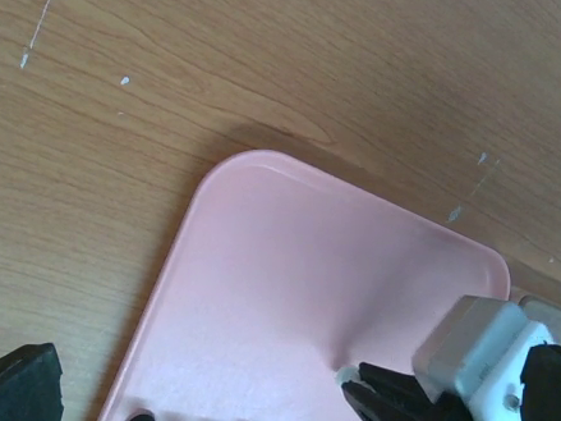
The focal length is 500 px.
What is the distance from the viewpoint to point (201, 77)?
23.1 cm

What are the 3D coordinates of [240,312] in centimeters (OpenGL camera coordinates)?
(-2.1, -5.4, -26.6)

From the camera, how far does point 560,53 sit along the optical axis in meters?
0.306

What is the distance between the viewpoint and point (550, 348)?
0.086m

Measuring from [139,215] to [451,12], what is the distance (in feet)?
0.653

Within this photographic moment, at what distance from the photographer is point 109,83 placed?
21.7 cm

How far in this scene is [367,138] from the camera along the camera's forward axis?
0.272m

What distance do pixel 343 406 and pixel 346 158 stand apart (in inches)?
6.03

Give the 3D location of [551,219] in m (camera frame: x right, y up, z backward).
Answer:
(0.187, -0.006, -0.340)

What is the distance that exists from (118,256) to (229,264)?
54mm

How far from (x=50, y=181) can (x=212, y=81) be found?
3.34 inches

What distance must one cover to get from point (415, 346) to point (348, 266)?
8.0 cm

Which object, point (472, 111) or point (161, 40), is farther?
point (472, 111)

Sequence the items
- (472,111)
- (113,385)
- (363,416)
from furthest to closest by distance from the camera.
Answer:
(472,111) → (363,416) → (113,385)

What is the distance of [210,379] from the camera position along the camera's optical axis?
0.269 metres

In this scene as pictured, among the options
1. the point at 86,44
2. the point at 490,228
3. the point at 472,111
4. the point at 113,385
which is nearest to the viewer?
the point at 86,44

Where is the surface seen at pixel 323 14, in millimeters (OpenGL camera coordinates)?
(22, 97, -245)

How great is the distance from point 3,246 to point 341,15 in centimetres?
19.2

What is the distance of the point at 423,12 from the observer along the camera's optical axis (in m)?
0.265

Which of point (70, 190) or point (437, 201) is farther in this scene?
point (437, 201)

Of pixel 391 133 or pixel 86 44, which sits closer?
pixel 86 44

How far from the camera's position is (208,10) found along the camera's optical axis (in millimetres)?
224

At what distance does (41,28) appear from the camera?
0.202 m
